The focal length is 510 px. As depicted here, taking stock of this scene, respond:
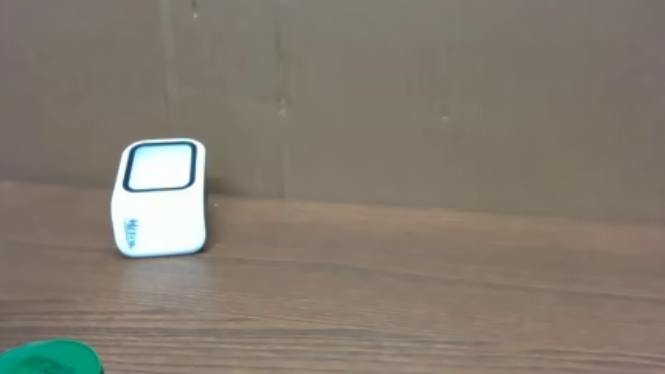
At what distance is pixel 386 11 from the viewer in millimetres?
561

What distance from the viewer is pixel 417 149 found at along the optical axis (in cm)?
61.0

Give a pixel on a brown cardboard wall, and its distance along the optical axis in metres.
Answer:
(499, 67), 0.560 metres

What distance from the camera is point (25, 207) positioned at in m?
0.637

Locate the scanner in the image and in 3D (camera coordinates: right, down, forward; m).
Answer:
(162, 197), at (-0.170, 0.011, 0.505)

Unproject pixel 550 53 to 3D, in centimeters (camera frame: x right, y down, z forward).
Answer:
(23.5, -14.3, 54.5)

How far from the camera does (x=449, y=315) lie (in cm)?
42.3

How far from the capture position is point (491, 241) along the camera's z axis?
55.2cm

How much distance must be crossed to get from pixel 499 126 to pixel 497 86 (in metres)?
0.046

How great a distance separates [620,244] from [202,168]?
0.464 metres

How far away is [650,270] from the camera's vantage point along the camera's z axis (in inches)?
19.36

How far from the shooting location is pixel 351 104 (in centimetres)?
60.5

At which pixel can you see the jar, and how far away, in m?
[48, 360], 0.251 m

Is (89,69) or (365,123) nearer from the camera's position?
(365,123)

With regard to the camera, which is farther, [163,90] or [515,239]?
[163,90]

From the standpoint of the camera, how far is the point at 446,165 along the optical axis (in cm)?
61.0

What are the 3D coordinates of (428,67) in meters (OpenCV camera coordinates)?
(0.108, -0.134, 0.574)

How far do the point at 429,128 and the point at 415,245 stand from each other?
14.7cm

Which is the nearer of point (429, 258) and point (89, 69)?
point (429, 258)

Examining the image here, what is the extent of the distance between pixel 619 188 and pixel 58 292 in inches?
23.84
